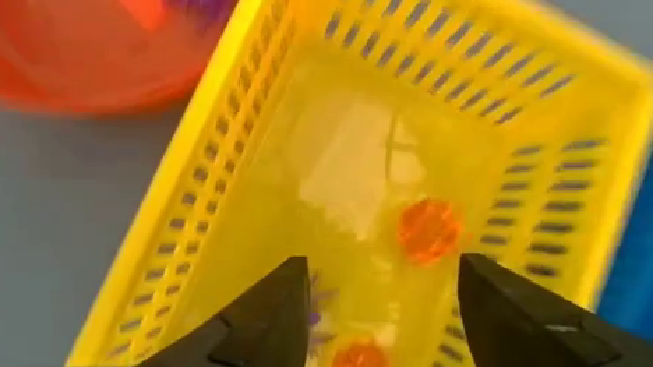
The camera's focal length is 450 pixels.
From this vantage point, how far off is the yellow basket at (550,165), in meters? That's 0.145 m.
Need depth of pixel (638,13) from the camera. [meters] Roughly 0.194 m from the viewpoint.
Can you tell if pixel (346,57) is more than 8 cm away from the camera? yes
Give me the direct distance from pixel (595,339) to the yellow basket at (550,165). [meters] Looks like 0.094 m.
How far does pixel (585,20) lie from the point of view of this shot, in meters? 0.189 m from the camera.
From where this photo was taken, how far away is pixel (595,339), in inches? Maybe 2.5 in.
